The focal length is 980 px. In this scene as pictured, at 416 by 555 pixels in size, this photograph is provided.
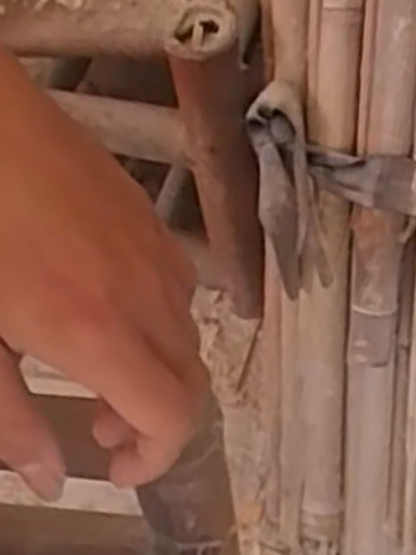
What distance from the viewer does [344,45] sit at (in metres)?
0.79

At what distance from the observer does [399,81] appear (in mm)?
759

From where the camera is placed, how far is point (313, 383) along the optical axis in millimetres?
890

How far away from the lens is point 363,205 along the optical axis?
2.627 feet

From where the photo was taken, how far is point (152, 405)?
302mm

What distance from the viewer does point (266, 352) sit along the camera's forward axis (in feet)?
3.63

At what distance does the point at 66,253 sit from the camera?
0.928 feet

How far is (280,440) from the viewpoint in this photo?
945mm

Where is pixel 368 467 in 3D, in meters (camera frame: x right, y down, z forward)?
(0.154, 0.182, 0.928)

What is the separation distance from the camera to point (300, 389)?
0.90 metres

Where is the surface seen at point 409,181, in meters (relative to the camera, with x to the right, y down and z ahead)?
(0.158, -0.075, 0.771)

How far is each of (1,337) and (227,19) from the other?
609 millimetres

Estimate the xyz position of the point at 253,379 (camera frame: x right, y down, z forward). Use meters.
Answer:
(0.052, 0.116, 1.110)
